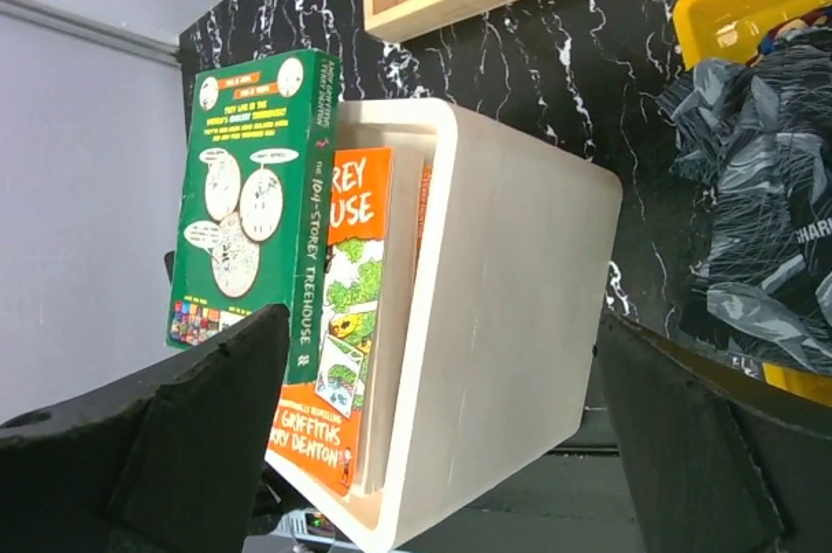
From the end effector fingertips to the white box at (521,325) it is 24.4 centimeters.
